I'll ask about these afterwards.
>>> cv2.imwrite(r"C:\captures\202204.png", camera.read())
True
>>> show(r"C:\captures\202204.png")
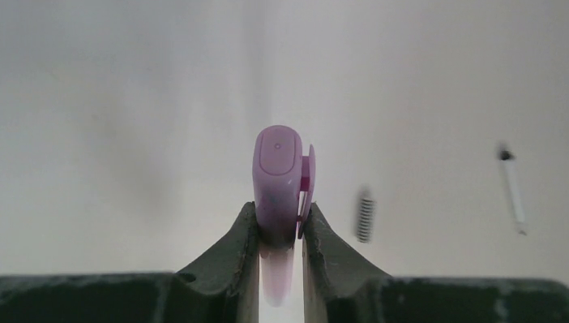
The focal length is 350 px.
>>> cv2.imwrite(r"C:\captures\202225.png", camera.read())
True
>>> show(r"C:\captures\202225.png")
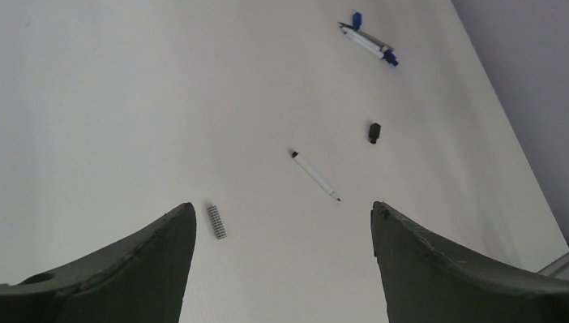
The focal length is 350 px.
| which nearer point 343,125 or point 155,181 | point 155,181 |
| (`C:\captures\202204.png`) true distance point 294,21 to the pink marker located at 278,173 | 159mm |
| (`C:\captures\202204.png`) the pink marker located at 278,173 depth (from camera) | 99mm |
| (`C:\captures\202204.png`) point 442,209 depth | 293mm |
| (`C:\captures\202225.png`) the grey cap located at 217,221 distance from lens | 366mm |
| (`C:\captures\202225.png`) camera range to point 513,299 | 55mm |
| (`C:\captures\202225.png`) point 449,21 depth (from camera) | 800mm |
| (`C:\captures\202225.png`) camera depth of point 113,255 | 88mm |
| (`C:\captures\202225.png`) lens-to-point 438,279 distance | 81mm |
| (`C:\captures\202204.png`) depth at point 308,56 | 235mm |
